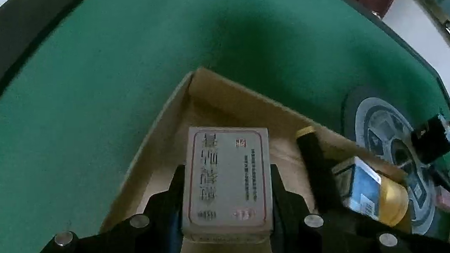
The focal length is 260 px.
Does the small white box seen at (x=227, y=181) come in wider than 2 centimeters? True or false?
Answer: True
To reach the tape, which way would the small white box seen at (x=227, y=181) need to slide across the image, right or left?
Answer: Right
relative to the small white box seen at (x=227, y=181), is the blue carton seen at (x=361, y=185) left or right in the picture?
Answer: Right
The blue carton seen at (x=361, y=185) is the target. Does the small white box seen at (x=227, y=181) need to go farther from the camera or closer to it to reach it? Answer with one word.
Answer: Farther
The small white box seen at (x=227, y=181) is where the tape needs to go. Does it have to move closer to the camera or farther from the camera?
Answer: Closer
